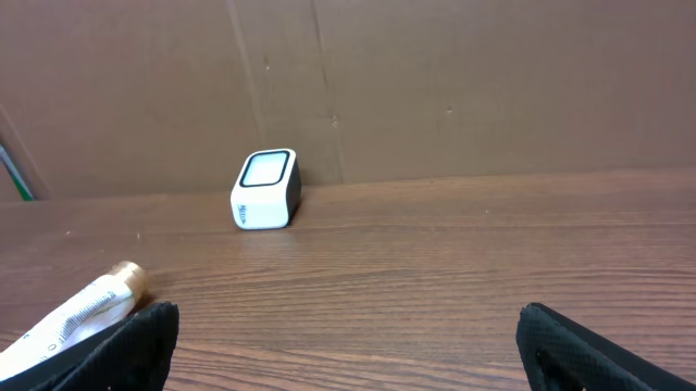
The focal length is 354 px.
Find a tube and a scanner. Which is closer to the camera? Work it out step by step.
Tube: pixel (77, 316), depth ≈ 34.7 cm
Scanner: pixel (266, 189), depth ≈ 52.7 cm
Depths: 34.7 < 52.7
Answer: tube
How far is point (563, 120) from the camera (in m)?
0.535
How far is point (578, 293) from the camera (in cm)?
33.3
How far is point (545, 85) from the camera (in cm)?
52.0
